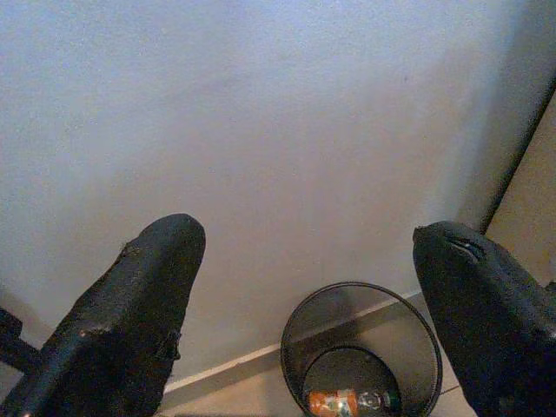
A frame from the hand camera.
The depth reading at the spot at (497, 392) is 6.8 centimeters.
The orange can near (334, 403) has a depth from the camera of 74.7 centimeters.
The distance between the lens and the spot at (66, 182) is 36.4 centimeters.
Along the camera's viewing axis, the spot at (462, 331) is 7.9 centimeters out.
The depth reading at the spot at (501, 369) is 6.6 centimeters.
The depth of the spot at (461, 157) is 56.3 centimeters.
